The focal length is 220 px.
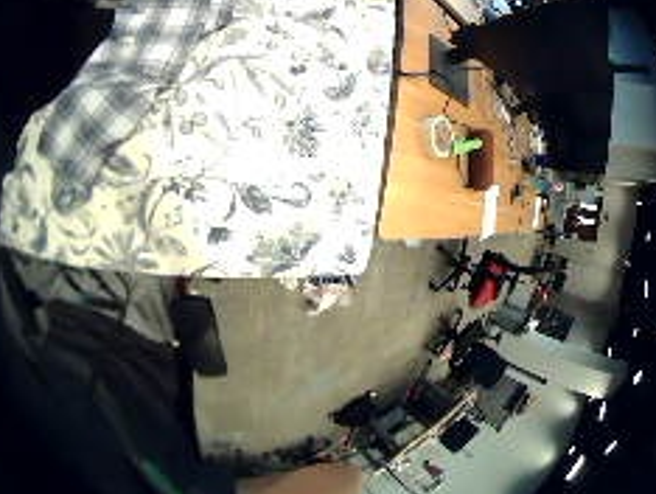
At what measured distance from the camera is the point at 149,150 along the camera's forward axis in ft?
0.662

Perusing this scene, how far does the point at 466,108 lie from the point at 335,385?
245.5 centimetres

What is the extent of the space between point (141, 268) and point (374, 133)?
42.6 cm

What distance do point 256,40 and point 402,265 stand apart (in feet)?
6.626

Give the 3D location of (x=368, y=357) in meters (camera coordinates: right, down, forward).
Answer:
(0.417, 1.168, 2.181)

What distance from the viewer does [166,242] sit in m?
0.253

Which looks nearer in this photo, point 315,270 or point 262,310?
point 315,270

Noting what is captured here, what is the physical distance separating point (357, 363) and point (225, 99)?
2390mm

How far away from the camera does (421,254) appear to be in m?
2.100

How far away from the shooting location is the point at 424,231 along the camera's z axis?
542mm

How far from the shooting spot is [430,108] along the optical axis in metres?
0.431

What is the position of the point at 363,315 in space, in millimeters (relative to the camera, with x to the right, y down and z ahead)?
(310, 623, 1941)

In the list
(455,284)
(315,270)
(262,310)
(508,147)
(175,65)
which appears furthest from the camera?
(455,284)

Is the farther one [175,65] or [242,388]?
[242,388]

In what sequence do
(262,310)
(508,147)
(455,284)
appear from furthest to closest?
(455,284) > (262,310) > (508,147)

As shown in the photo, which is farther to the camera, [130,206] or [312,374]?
[312,374]

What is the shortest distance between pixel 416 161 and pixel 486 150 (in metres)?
0.277

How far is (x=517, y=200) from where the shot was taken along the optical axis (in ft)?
2.868

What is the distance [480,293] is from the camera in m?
1.641

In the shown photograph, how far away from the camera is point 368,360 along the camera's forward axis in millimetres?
2195

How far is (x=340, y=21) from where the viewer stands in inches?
9.19

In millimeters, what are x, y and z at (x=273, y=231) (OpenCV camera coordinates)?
(-80, -21, 314)

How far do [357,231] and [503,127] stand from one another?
86.5 cm
